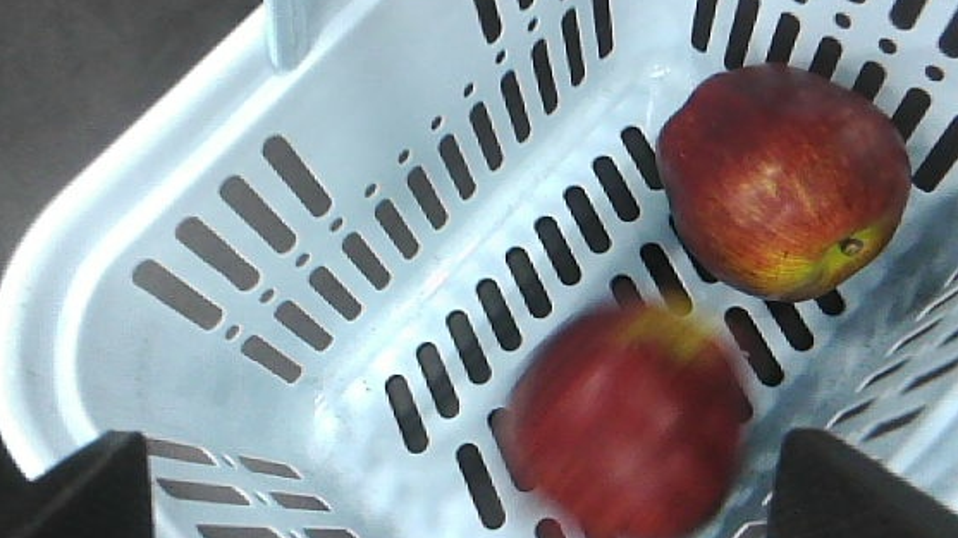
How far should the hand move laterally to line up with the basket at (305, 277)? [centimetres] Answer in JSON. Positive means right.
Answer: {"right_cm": -5.3}
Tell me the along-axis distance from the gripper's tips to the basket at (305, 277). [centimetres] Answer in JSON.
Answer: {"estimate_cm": 16.8}
